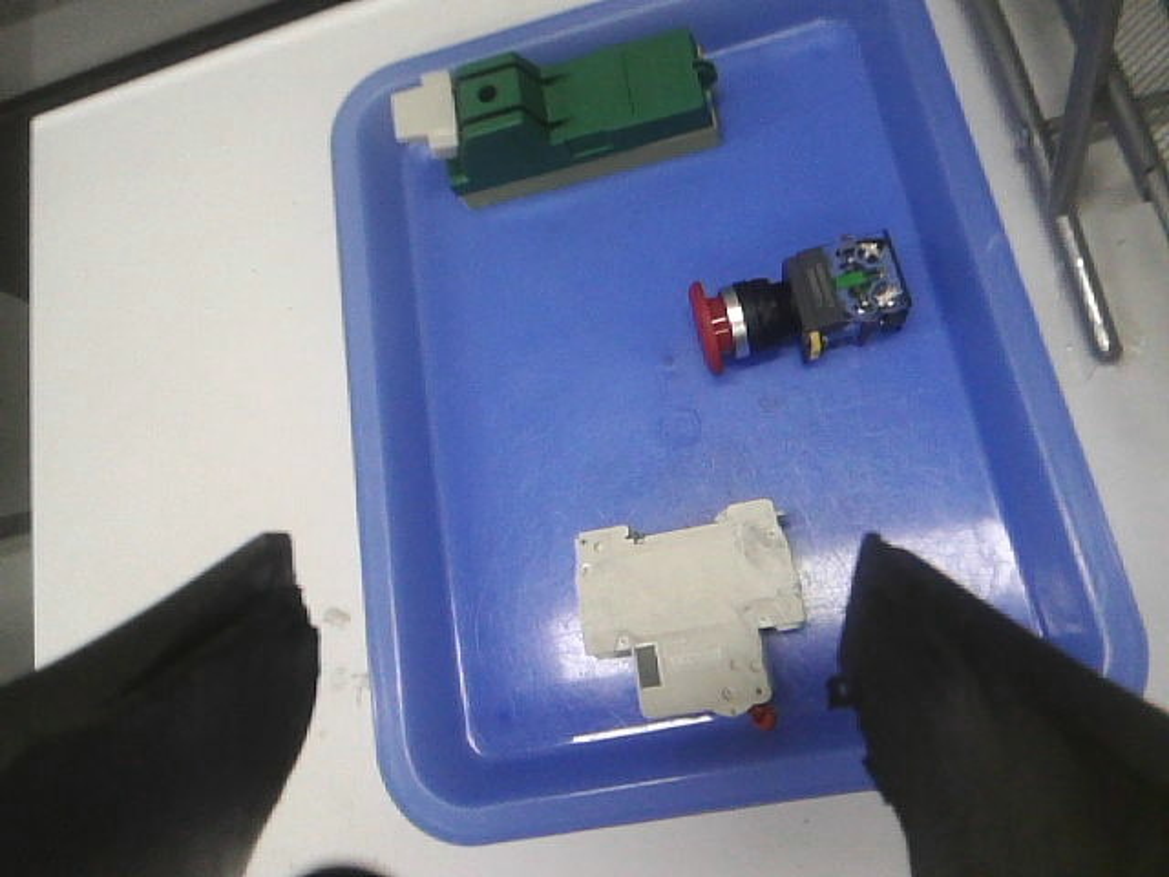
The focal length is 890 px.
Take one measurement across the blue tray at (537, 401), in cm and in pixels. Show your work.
True span ≈ 25.7 cm
Edge pixels: (356, 449), (1044, 353)
Apparent span = √((1044 - 356)² + (449 - 353)²) = 695 px
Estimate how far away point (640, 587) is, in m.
0.311
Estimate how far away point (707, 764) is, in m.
0.300
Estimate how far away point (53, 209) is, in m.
0.484
